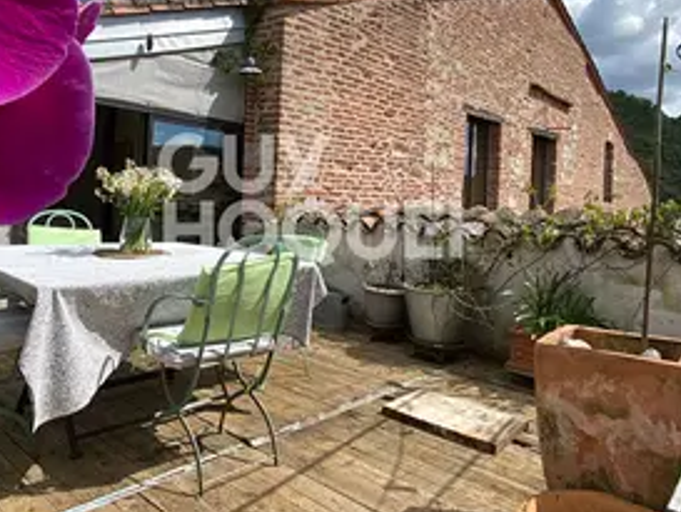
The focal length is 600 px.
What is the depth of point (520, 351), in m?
3.752
